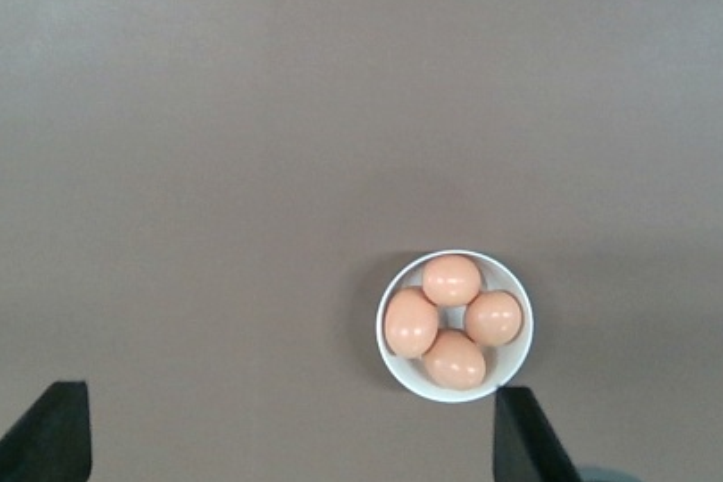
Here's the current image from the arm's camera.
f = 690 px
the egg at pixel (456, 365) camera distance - 52.2 centimeters
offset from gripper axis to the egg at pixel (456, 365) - 9.9 centimeters to the right and 14.4 centimeters down
